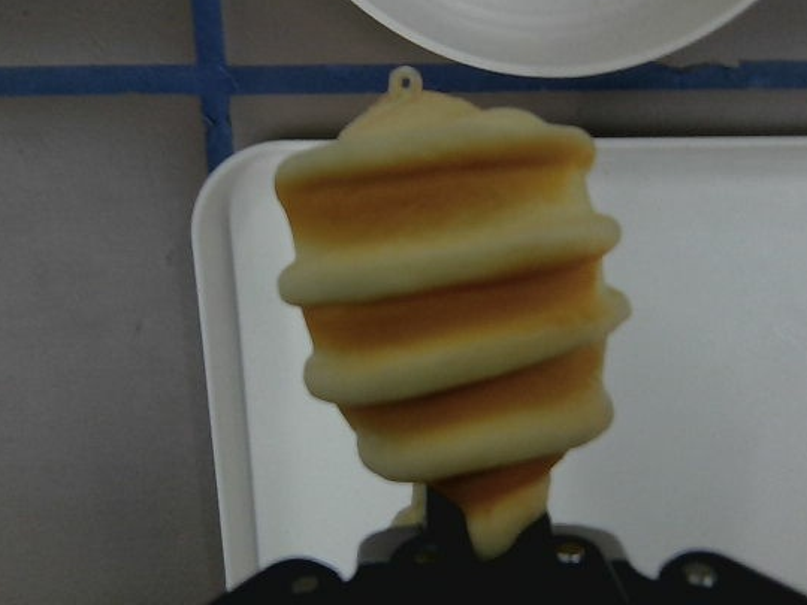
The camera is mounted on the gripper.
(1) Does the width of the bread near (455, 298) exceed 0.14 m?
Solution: no
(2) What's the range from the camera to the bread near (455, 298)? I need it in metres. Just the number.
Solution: 0.113
